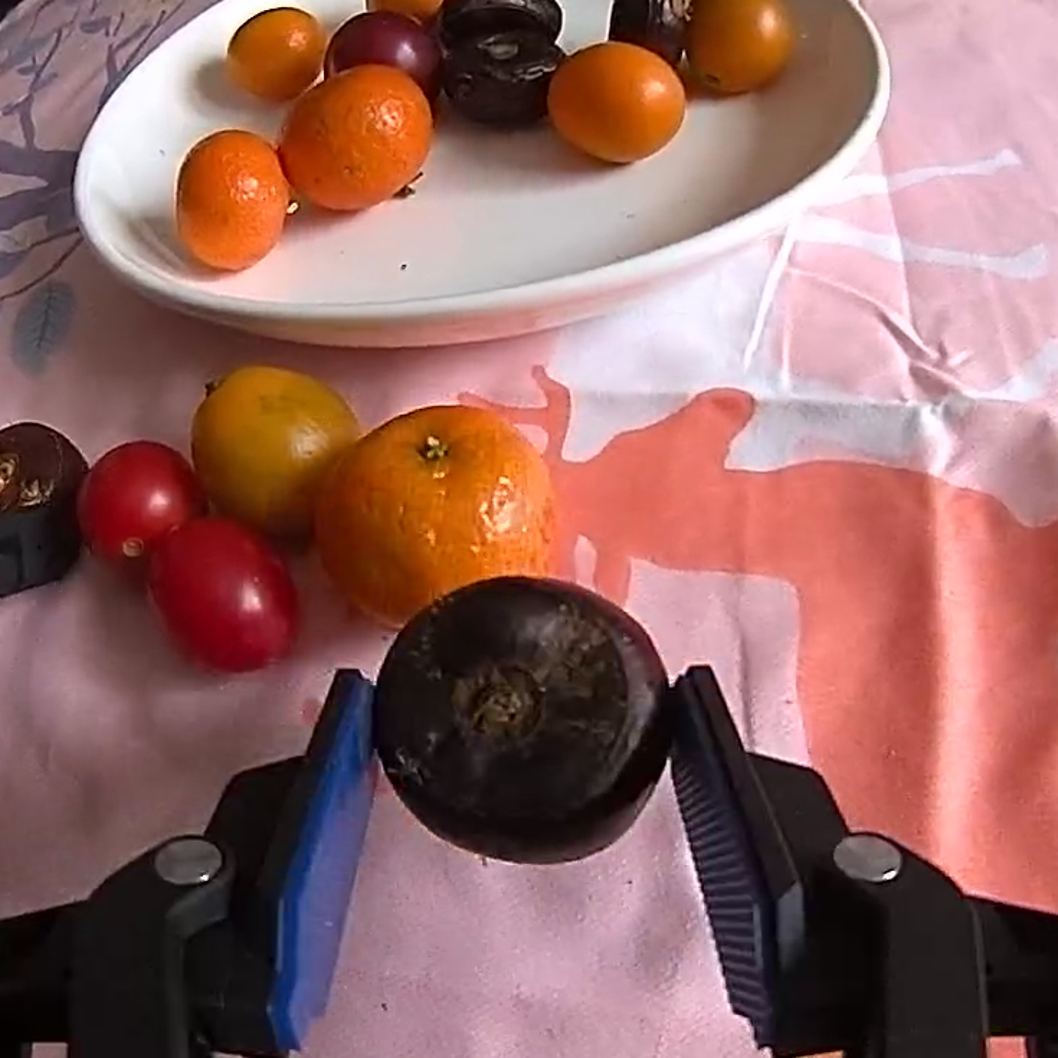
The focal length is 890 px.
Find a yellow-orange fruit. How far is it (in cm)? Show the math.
Location: (274, 445)
Edges: (227, 515), (305, 375)
Apparent span = √((305 - 227)² + (515 - 375)²) = 160 px
Actual span ≈ 3.3 cm
Depth = focal length · actual span / apparent span = 890 · 3.3 / 160 = 18.4 cm
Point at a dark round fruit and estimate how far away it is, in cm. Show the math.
Location: (523, 740)
Edges: (522, 577), (522, 862)
Apparent span = 862 - 577 = 285 px
Actual span ≈ 3.9 cm
Depth = focal length · actual span / apparent span = 890 · 3.9 / 285 = 12.2 cm
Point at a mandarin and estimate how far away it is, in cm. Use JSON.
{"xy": [436, 513], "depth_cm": 15.3}
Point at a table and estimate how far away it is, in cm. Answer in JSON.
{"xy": [1048, 337], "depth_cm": 19.4}
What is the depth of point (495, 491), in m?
0.156
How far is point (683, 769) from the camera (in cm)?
11.0
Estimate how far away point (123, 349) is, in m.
0.240
